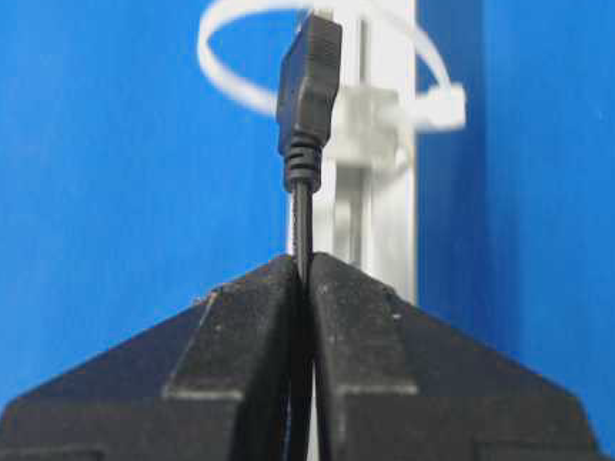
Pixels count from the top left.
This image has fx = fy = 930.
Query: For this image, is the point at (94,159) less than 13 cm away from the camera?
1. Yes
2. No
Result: 2.
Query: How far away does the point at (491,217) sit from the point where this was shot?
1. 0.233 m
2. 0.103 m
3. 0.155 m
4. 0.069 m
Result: 1.
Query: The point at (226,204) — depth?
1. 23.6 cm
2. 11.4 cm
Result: 1.
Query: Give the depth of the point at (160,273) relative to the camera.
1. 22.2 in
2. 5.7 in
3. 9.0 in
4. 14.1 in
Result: 3.
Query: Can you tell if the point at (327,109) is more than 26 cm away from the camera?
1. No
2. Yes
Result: 1.
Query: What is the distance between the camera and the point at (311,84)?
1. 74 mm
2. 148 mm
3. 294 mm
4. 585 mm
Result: 2.
